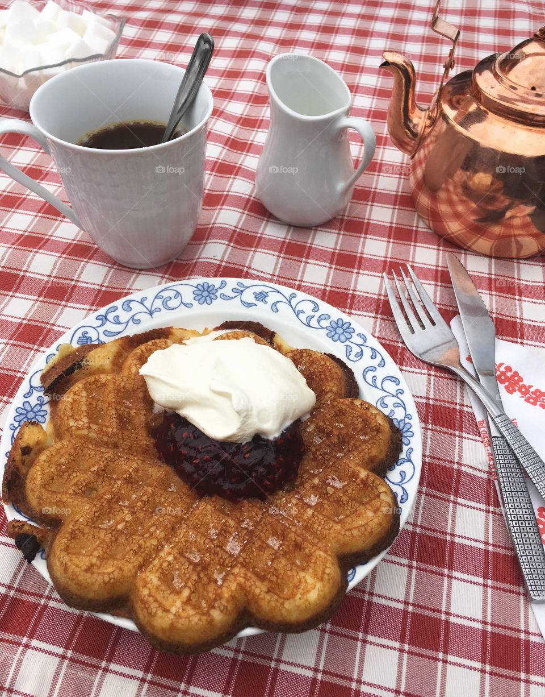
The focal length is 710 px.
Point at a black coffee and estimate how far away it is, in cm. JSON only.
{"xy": [126, 135], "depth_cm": 38.1}
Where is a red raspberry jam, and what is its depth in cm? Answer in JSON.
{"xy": [230, 459], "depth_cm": 29.0}
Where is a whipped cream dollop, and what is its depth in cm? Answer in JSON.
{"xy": [229, 388], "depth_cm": 29.4}
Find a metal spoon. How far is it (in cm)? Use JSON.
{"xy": [190, 82], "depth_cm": 36.4}
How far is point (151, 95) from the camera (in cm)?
38.2
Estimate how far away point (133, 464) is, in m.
0.300
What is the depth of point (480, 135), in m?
0.367
